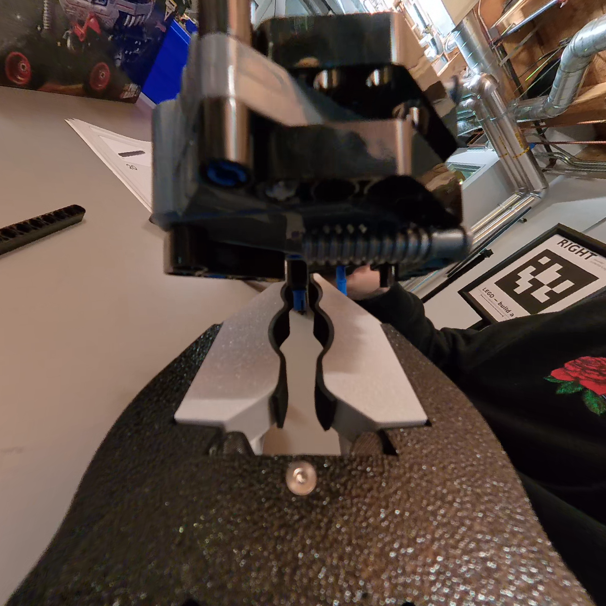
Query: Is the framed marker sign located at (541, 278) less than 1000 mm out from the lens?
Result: Yes
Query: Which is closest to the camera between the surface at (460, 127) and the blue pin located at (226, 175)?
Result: The nearer one is the blue pin located at (226, 175).
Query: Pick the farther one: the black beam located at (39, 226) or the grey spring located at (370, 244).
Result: It's the black beam.
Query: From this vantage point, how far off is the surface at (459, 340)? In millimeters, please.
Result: About 382 mm.
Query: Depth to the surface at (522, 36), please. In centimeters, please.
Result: Depth: 285.2 cm.
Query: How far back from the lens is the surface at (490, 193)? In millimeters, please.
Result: 3656 mm from the camera.
